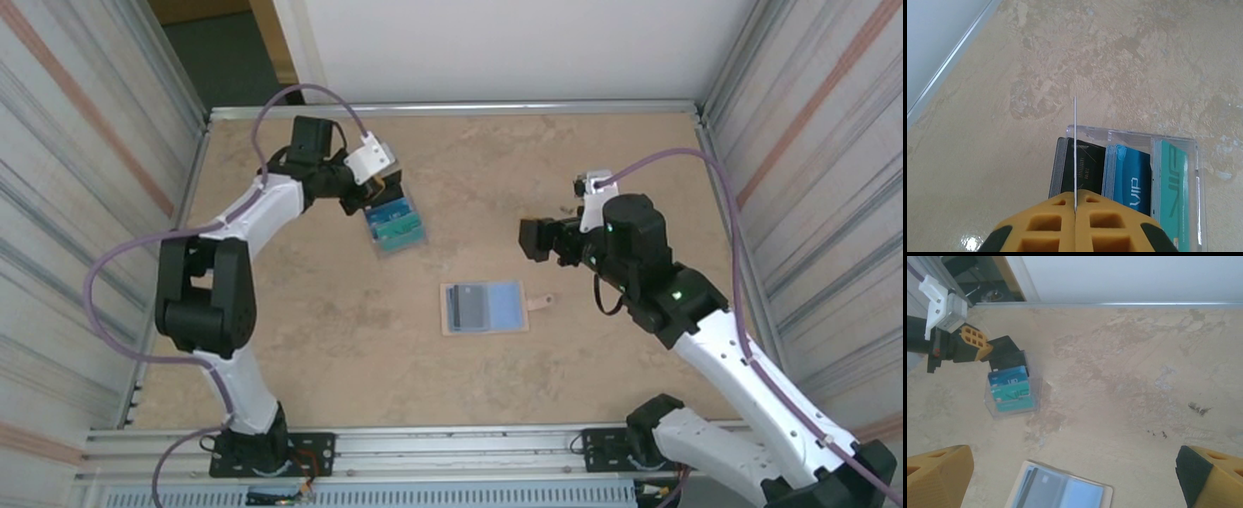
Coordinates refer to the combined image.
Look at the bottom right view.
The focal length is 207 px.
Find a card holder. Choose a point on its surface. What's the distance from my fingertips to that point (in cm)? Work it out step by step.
Where the fingertips would meet: pixel (1075, 455), depth ~ 9.4 cm
Card holder: pixel (1059, 492), depth ~ 32.2 cm
Forward = object depth - fingertip depth = 32.2 - 9.4 = 22.8 cm
Right of the fingertips ~ -2.3 cm
Down from the fingertips ~ 14.1 cm
Distance = sqrt(forward**2 + right**2 + down**2) = sqrt(22.8**2 + (-2.3)**2 + 14.1**2) = 26.9 cm
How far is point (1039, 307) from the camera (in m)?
0.670
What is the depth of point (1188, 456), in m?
0.086
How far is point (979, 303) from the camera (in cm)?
80.6
